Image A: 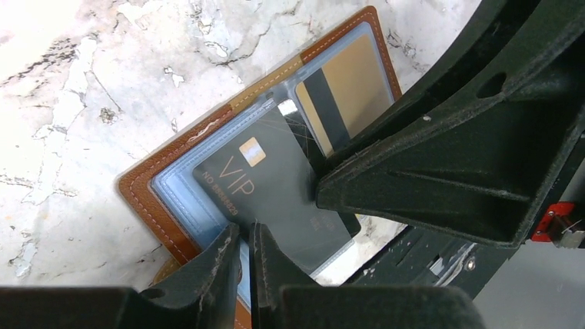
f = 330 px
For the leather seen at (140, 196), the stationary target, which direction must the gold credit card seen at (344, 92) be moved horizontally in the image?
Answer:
Left.
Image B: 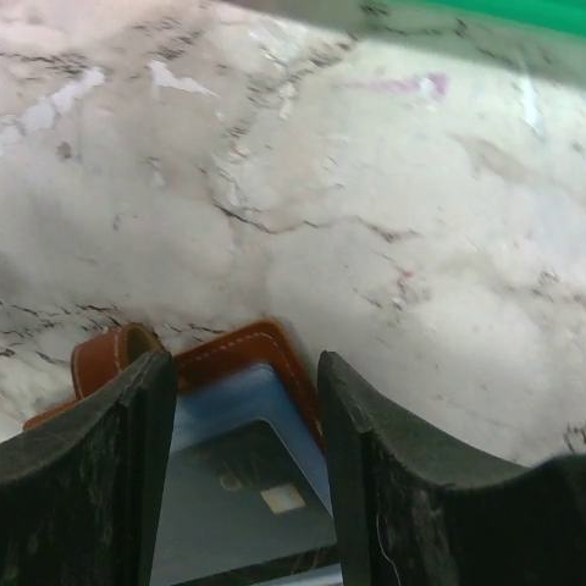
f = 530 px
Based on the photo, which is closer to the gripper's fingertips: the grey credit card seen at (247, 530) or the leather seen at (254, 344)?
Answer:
The leather.
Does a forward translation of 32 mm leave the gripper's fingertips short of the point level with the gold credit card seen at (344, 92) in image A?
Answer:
Yes.
